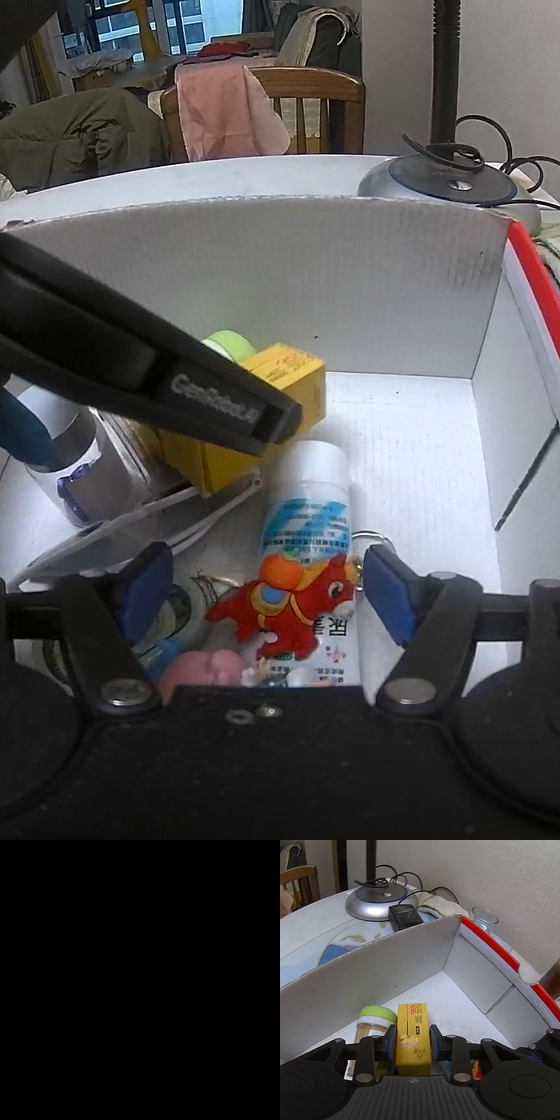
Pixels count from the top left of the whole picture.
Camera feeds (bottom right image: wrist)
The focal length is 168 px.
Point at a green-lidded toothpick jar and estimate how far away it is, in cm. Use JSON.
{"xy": [377, 1016], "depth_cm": 16.8}
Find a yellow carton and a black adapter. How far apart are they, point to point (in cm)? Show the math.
Yellow carton: at (413, 1029), depth ≈ 13.7 cm
Black adapter: at (405, 917), depth ≈ 28.5 cm
Difference across the image ≈ 16.5 cm
Depth difference = 28.5 - 13.7 = 14.8 cm
Straight-line distance = √(difference across the image² + depth difference²) = √(16.5² + 14.8²) = 22.2 cm
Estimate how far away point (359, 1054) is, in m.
0.08
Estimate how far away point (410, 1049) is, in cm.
12.6
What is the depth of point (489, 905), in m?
0.39
